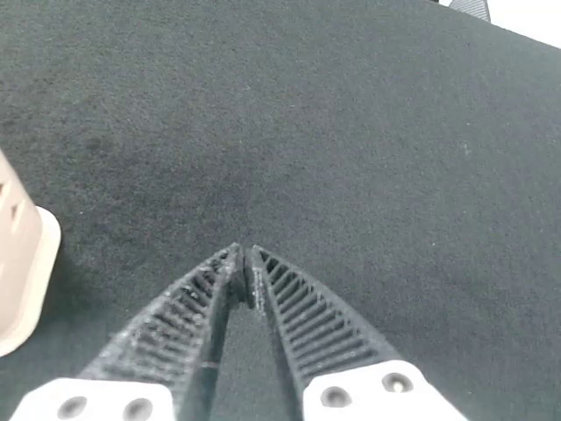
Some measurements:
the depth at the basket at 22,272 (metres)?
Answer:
About 0.17 metres
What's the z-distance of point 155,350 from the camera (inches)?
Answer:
About 3 inches
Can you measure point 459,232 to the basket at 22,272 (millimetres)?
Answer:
About 241 millimetres
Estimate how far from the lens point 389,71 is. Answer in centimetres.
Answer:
About 31 centimetres
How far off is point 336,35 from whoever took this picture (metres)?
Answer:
About 0.31 metres
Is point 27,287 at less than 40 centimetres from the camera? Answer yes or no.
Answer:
Yes
